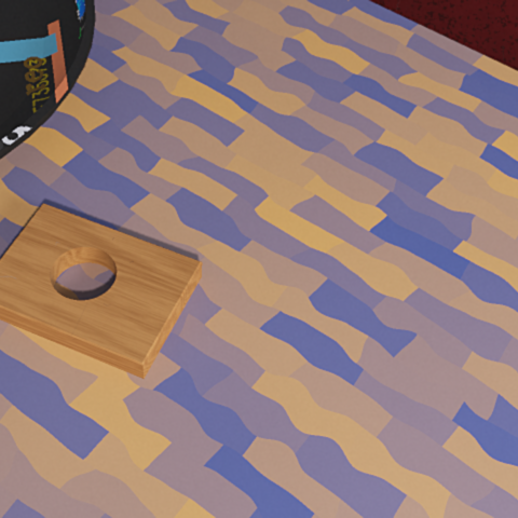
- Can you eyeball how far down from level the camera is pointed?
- around 52 degrees
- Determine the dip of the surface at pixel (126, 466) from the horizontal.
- around 0 degrees
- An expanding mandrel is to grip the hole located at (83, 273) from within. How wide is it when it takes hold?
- around 2.2 cm
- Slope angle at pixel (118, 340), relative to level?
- around 0 degrees
